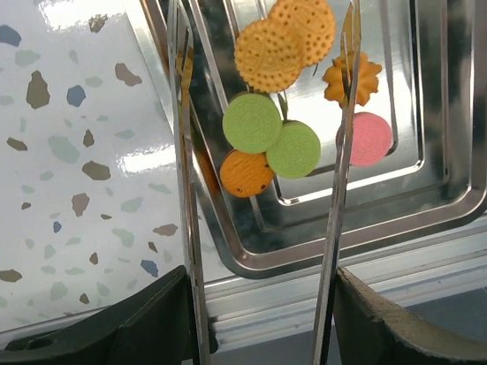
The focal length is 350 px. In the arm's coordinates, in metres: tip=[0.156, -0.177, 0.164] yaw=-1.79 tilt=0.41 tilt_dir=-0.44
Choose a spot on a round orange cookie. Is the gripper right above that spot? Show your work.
Round orange cookie: at (246, 174)
Where the gripper would land: (251, 169)
Offset right in the image ≈ -0.004 m
Offset up in the image ≈ -0.004 m
Image right, in the arm's axes = (cos(yaw), sin(yaw)) = (cos(-1.79), sin(-1.79)) = (-0.217, -0.976)
Image up, in the arm's axes = (-sin(yaw), cos(yaw)) = (0.976, -0.217)
Move = offset right · image right + offset up · image up = -0.004 · (-0.217, -0.976) + (-0.004) · (0.976, -0.217) = (-0.003, 0.005) m
New position = tip + move = (0.156, -0.177) + (-0.003, 0.005) = (0.153, -0.172) m
Distance to move = √((-0.003)² + 0.005²) = 0.006 m
Lined up (within 0.02 m)? 0.006 < 0.02, so yes
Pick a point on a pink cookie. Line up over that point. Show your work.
Pink cookie: at (372, 143)
Where the gripper would land: (251, 169)
Offset right in the image ≈ 0.099 m
Offset up in the image ≈ 0.020 m
Image right, in the arm's axes = (cos(yaw), sin(yaw)) = (cos(-1.79), sin(-1.79)) = (-0.217, -0.976)
Image up, in the arm's axes = (-sin(yaw), cos(yaw)) = (0.976, -0.217)
Move = offset right · image right + offset up · image up = 0.099 · (-0.217, -0.976) + 0.020 · (0.976, -0.217) = (-0.002, -0.101) m
New position = tip + move = (0.156, -0.177) + (-0.002, -0.101) = (0.154, -0.278) m
Distance to move = √((-0.002)² + (-0.101)²) = 0.101 m
Lined up already (within 0.02 m)? 0.101 ≥ 0.02, so no
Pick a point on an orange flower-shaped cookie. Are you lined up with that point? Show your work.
Orange flower-shaped cookie: at (368, 83)
Where the gripper would land: (251, 169)
Offset right in the image ≈ 0.090 m
Offset up in the image ≈ 0.066 m
Image right, in the arm's axes = (cos(yaw), sin(yaw)) = (cos(-1.79), sin(-1.79)) = (-0.217, -0.976)
Image up, in the arm's axes = (-sin(yaw), cos(yaw)) = (0.976, -0.217)
Move = offset right · image right + offset up · image up = 0.090 · (-0.217, -0.976) + 0.066 · (0.976, -0.217) = (0.045, -0.102) m
New position = tip + move = (0.156, -0.177) + (0.045, -0.102) = (0.201, -0.279) m
Distance to move = √(0.045² + (-0.102)²) = 0.111 m
Lined up (within 0.02 m)? 0.111 ≥ 0.02, so no
